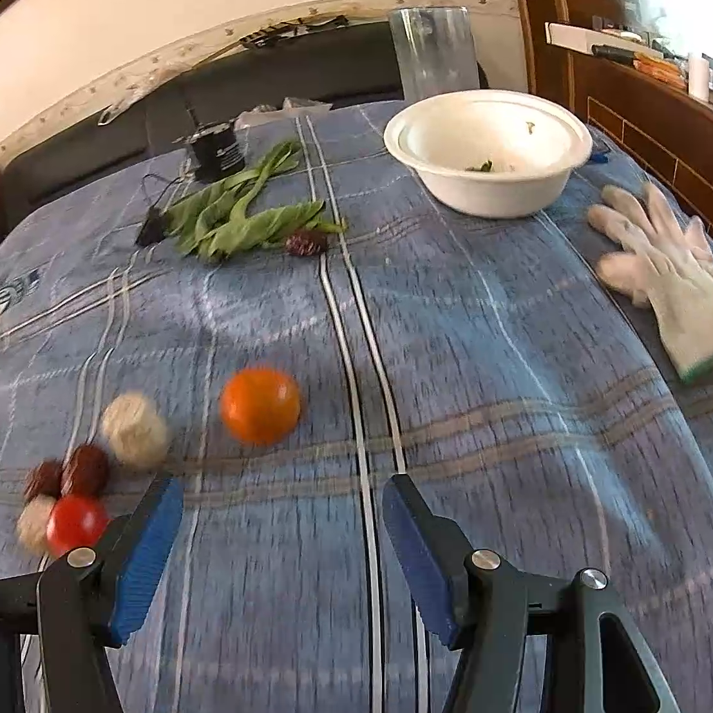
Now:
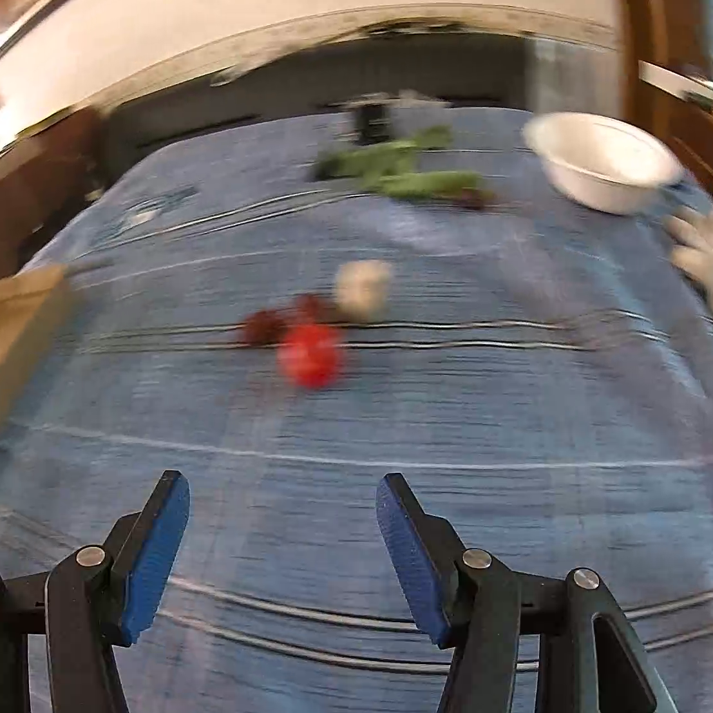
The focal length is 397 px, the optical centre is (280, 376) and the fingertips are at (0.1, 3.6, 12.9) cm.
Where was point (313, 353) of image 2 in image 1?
[68, 536]
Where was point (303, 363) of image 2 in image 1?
[63, 546]
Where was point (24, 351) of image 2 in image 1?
out of view
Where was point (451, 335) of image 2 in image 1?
[239, 479]
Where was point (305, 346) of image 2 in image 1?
[62, 527]
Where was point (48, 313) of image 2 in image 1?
out of view
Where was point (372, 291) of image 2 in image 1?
[135, 442]
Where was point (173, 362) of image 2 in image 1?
out of view
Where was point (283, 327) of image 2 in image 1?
[60, 488]
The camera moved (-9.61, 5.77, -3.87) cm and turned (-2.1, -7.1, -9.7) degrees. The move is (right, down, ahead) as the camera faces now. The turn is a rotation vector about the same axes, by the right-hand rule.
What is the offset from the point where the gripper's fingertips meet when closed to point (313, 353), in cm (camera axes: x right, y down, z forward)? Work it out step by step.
Match in image 1: (68, 536)
Lens distortion: too large to triangulate
Depth ≈ 19.1 cm
Right of the camera = (x - centre x) · depth / focal length = (313 - 280) · 19.1 / 397 = 1.6 cm
Down from the camera = (y - centre y) · depth / focal length = (353 - 376) · 19.1 / 397 = -1.1 cm
Offset = (right, down, depth) - fingertips = (1.6, -1.1, 19.1) - (0.1, 3.6, 12.9) = (1.5, -4.7, 6.2) cm
Is that point where the fingertips would close? no
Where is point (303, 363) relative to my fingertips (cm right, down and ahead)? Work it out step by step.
Match in image 1: (63, 546)
Lens distortion: too large to triangulate
Depth ≈ 19.2 cm
Right of the camera = (x - centre x) · depth / focal length = (303 - 280) · 19.2 / 397 = 1.1 cm
Down from the camera = (y - centre y) · depth / focal length = (363 - 376) · 19.2 / 397 = -0.6 cm
Offset = (right, down, depth) - fingertips = (1.1, -0.6, 19.2) - (0.1, 3.6, 12.9) = (1.0, -4.2, 6.3) cm
Is that point where the fingertips would close? no
